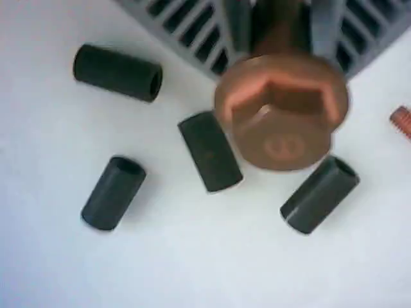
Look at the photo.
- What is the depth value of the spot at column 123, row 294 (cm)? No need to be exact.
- Approx. 24 centimeters
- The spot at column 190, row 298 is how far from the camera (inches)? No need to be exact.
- Approx. 10 inches
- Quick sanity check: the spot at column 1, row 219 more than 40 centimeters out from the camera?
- No
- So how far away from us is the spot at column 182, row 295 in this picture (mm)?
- Approx. 242 millimeters
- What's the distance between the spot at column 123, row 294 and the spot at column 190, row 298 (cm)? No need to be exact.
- Approx. 5 centimeters
